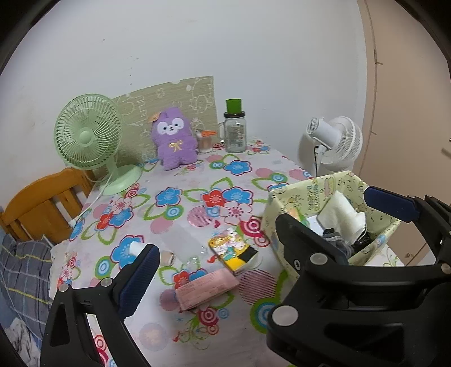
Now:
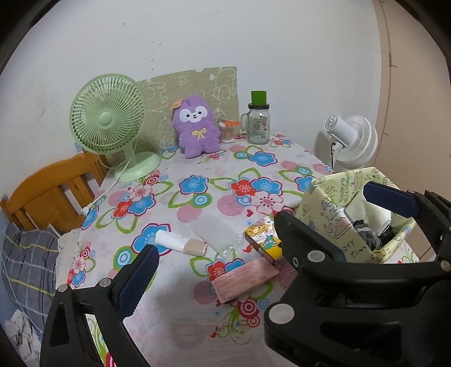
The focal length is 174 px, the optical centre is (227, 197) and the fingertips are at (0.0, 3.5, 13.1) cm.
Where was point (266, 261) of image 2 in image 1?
[227, 272]
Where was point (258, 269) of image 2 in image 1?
[219, 279]
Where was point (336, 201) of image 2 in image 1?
[305, 209]
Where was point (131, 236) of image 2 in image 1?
[110, 247]
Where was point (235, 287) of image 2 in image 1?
[195, 296]
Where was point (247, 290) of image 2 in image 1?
[207, 299]
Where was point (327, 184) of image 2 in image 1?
[290, 193]
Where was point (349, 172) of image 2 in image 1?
[318, 178]
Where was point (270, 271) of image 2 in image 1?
[230, 281]
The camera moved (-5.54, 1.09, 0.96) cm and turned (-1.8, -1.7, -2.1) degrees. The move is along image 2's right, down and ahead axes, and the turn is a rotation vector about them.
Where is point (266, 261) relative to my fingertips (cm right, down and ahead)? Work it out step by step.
Same point in image 1: (227, 272)
Lens distortion: too large to triangulate
Estimated depth ≈ 24.8 cm
Right of the camera ≈ 6.0 cm
Down from the camera ≈ 9.8 cm
Offset = (right, down, depth) − fingertips = (6.0, 9.8, 24.8) − (0.0, 3.5, 13.1) = (6.0, 6.3, 11.7) cm
Would the fingertips close on that exact spot? no
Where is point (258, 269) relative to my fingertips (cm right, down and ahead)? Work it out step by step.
Same point in image 1: (219, 279)
Lens distortion: too large to triangulate
Estimated depth ≈ 23.6 cm
Right of the camera ≈ 4.6 cm
Down from the camera ≈ 10.5 cm
Offset = (right, down, depth) − fingertips = (4.6, 10.5, 23.6) − (0.0, 3.5, 13.1) = (4.6, 7.0, 10.5) cm
Would the fingertips close on that exact spot? no
